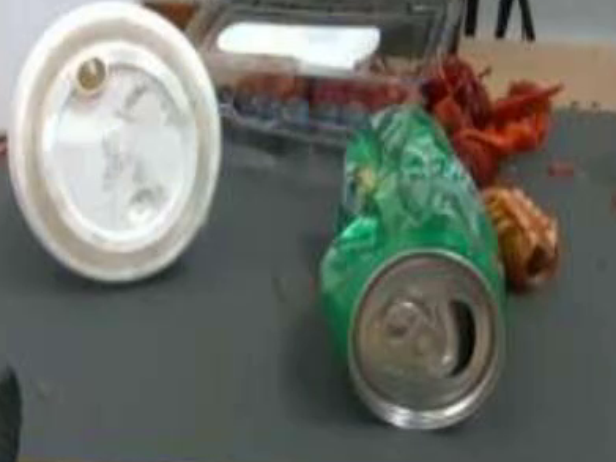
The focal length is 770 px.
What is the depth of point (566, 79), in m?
0.702
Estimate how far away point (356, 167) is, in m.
0.357
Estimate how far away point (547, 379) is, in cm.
30.2
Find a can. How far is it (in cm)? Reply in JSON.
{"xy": [410, 271], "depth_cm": 25.4}
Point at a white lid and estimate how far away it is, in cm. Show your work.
Pixel: (115, 106)
Endpoints: (8, 141), (219, 141)
Span in the image = 219 − 8 = 211 px
Real span ≈ 8.9 cm
Depth = focal length × real span ÷ span in the image = 770 × 8.9 ÷ 211 = 32.5 cm
